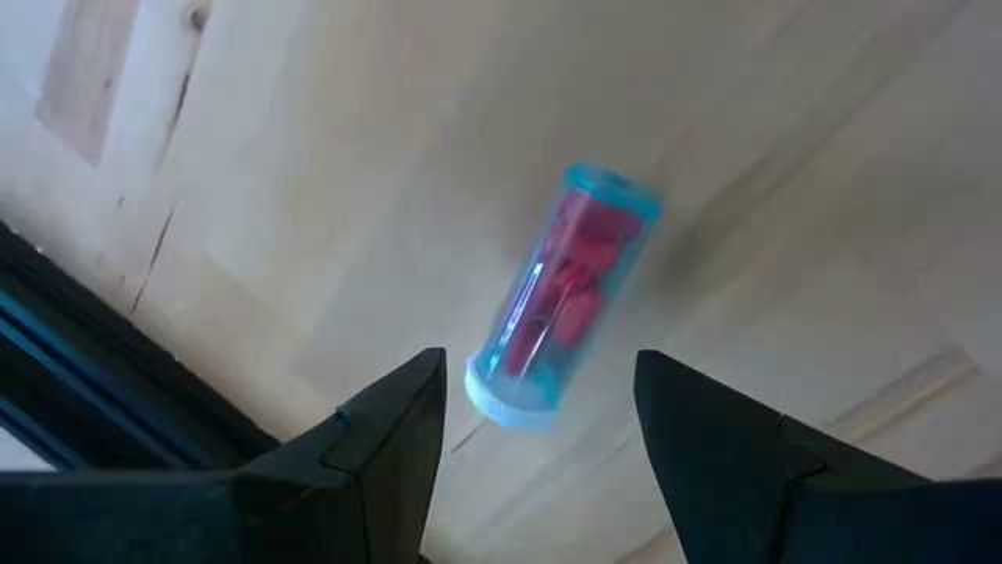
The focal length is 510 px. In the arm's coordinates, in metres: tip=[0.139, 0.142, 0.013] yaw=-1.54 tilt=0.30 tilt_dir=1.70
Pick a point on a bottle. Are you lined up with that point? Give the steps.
Bottle: at (606, 212)
Going straight down, the gripper lands at: (571, 327)
Error right in the image ≈ 0.006 m
Error up in the image ≈ 0.030 m
Image right, in the arm's axes = (cos(yaw), sin(yaw)) = (cos(-1.54), sin(-1.54)) = (0.031, -1.000)
Image up, in the arm's axes = (-sin(yaw), cos(yaw)) = (1.000, 0.031)
Move = error right * image right + error up * image up = 0.006 * (0.031, -1.000) + 0.030 * (1.000, 0.031) = (0.030, -0.005) m
New position = tip + move = (0.139, 0.142) + (0.030, -0.005) = (0.169, 0.137) m
Length of the move = sqrt(0.030^2 + (-0.005)^2) = 0.030 m
Lined up (within 0.02 m)? 0.030 >= 0.02, so no
